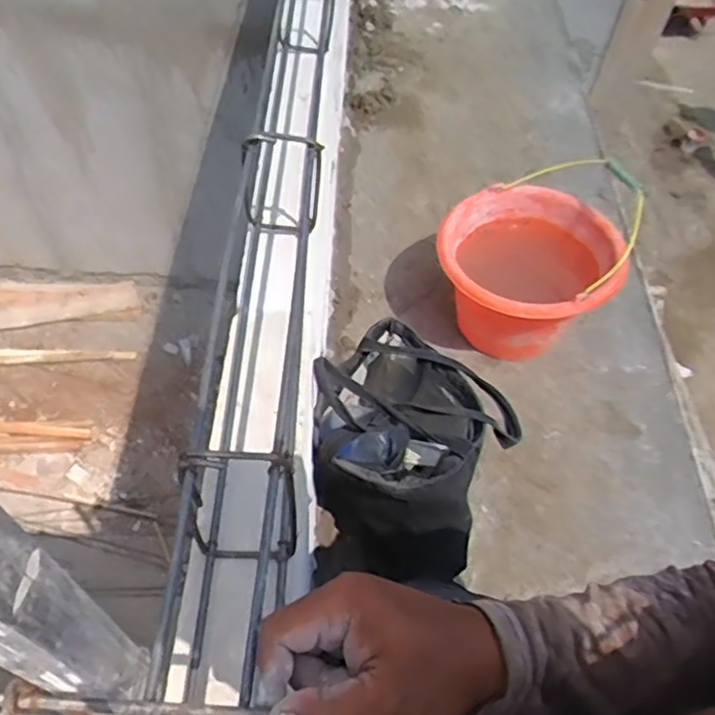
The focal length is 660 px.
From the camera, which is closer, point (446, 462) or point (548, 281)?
point (446, 462)

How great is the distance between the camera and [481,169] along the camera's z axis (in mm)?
1410

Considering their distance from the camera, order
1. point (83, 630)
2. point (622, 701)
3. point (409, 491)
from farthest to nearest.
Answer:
point (409, 491) > point (622, 701) > point (83, 630)

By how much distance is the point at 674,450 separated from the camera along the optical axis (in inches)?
40.64

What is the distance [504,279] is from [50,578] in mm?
1025

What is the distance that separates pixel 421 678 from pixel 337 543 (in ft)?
2.048

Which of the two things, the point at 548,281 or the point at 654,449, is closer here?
the point at 654,449

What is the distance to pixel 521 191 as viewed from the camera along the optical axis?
1.098 m

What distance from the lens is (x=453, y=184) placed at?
4.538ft

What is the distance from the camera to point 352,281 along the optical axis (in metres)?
1.206

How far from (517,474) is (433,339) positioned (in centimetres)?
29.7

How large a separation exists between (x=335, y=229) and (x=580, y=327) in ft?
1.551

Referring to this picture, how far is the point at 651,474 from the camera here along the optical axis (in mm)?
1014

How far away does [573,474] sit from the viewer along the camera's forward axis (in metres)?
1.006

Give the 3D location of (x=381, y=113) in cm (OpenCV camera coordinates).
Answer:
(5.5, -56.2, 151.7)

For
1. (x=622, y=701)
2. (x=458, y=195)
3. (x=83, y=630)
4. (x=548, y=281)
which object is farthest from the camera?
(x=458, y=195)

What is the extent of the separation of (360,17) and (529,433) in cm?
124.9

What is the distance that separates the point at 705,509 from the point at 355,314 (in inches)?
24.59

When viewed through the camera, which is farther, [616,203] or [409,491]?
[616,203]

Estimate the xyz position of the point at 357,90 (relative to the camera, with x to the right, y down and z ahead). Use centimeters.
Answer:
(-0.1, -63.4, 156.6)

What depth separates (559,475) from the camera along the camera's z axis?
1003 mm

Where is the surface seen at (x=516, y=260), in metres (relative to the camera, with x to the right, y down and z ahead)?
(0.282, -0.172, 1.166)

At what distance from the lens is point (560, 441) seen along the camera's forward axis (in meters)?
1.035
